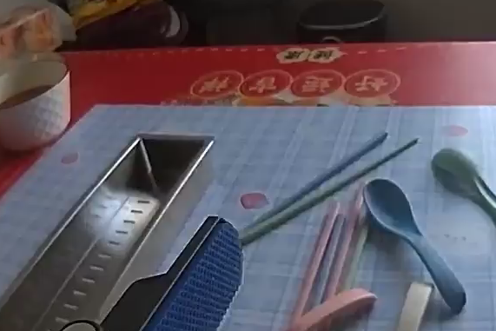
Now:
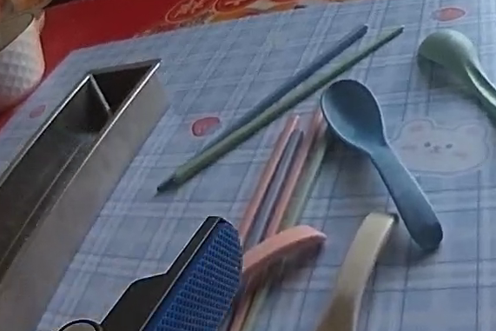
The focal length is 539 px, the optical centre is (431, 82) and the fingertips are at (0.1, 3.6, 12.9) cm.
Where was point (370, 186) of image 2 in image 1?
[406, 263]
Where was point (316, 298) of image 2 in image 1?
out of view
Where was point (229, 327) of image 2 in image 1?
out of view
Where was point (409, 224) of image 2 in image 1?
[443, 291]
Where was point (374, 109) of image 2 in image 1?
[406, 204]
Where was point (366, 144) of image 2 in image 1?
[403, 231]
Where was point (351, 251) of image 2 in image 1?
[405, 308]
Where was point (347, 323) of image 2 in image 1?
out of view
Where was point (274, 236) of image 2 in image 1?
[335, 296]
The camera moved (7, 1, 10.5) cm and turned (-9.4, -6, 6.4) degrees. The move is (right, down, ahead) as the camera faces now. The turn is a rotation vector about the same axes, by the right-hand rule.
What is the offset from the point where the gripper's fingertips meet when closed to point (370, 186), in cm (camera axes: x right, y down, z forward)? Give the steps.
In image 1: (406, 263)
Lens distortion: small
With the camera's turn undone = (406, 263) rotated by (9.4, 6, -6.4) degrees = (477, 168)
Parallax in x = 477 - 370 = 107 px
Pixels from centre = 477 - 431 = 46 px
Depth = (focal length · move right - pixels from centre · move ahead) / parallax = (539 · 7 - 46 · 10.5) / 107 = (3773 - 483) / 107 = 3290 / 107 = 30.7 cm
Right of the camera = (x - centre x) · depth / focal length = (370 - 431) · 30.7 / 539 = -3.5 cm
Down from the camera = (y - centre y) · depth / focal length = (186 - 82) · 30.7 / 539 = 5.9 cm
Offset = (right, down, depth) - fingertips = (-3.5, 5.9, 30.7) - (0.1, 3.6, 12.9) = (-3.6, 2.3, 17.8) cm
Between the fingers? no
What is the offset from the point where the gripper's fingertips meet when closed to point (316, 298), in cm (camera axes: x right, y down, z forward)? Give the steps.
In image 1: out of view, so can't triangulate
Depth ≈ 24.7 cm
Right of the camera ≈ -5.7 cm
Down from the camera ≈ 10.7 cm
Offset = (right, down, depth) - fingertips = (-5.7, 10.7, 24.7) - (0.1, 3.6, 12.9) = (-5.8, 7.1, 11.8) cm
Between the fingers? no
